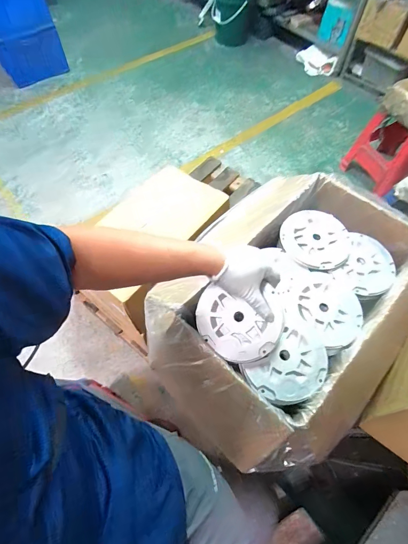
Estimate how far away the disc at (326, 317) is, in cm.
53.4
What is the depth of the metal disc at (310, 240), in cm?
60.2
